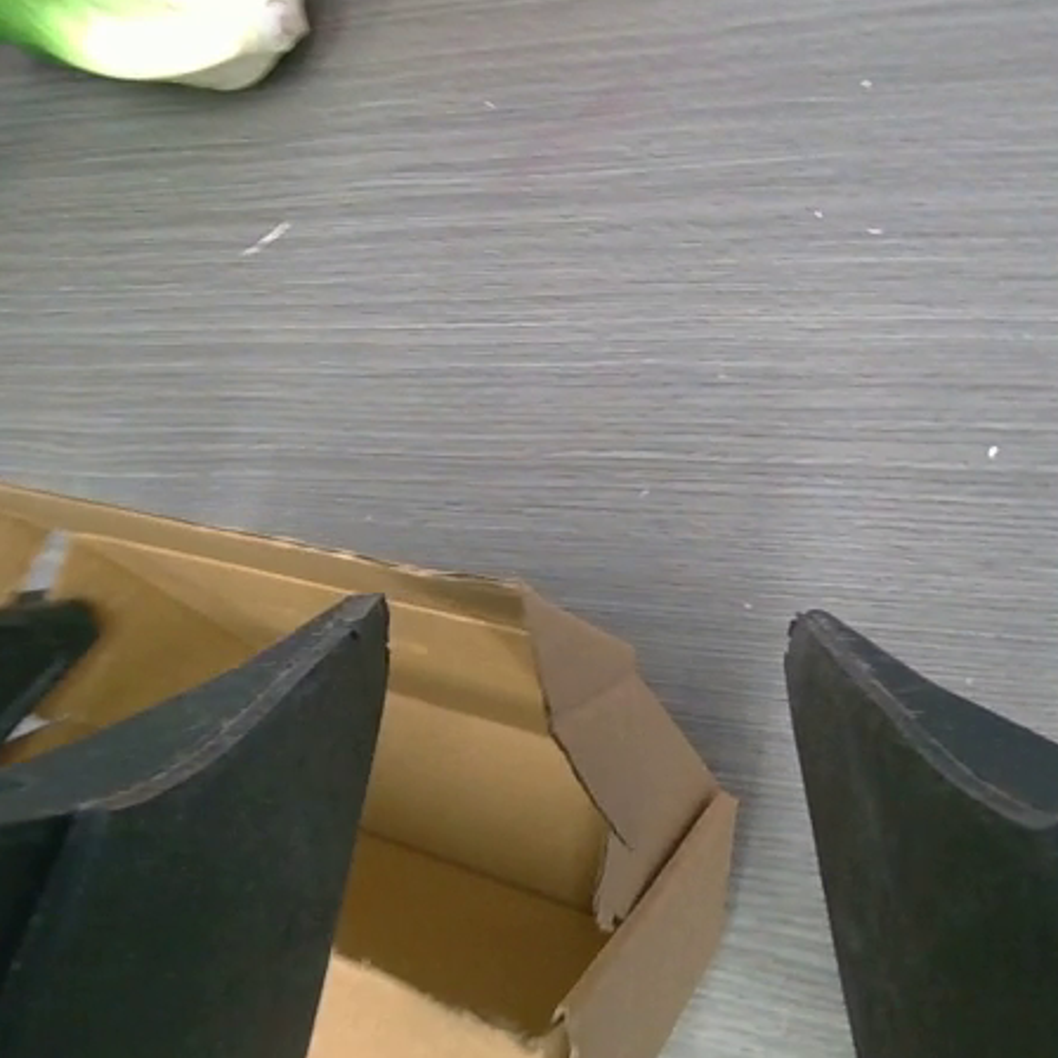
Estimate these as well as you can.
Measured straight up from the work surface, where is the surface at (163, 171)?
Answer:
0.0 centimeters
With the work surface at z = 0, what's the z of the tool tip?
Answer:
15.3 centimeters
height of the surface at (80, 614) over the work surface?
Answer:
9.3 centimeters
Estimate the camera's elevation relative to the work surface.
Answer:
29.5 centimeters
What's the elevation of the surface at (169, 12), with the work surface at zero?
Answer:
5.8 centimeters
